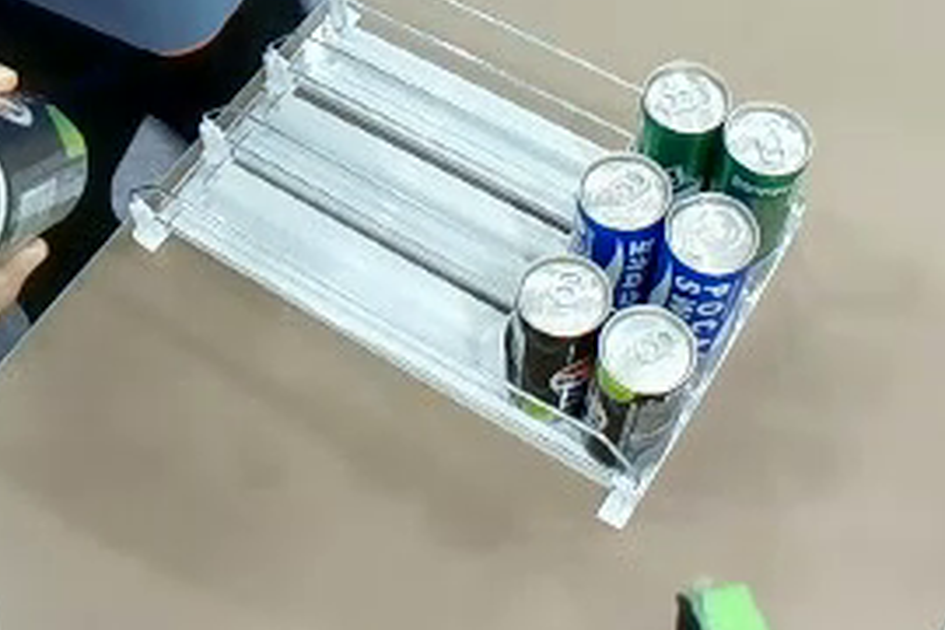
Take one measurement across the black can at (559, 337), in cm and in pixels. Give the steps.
Physical size ≈ 4.9 cm
Edge pixels: (509, 324), (596, 348)
Apparent size = sqrt((596 - 509)^2 + (348 - 324)^2) = 90 px
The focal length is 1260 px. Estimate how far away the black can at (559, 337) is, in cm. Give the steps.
Depth = focal length * physical size / apparent size = 1260 * 4.9 / 90 = 68.6 cm
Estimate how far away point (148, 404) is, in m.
0.789
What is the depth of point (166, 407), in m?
0.788
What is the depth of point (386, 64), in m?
0.912
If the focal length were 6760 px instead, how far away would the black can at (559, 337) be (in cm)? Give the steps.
Depth = focal length * physical size / apparent size = 6760 * 4.9 / 90 = 368.0 cm
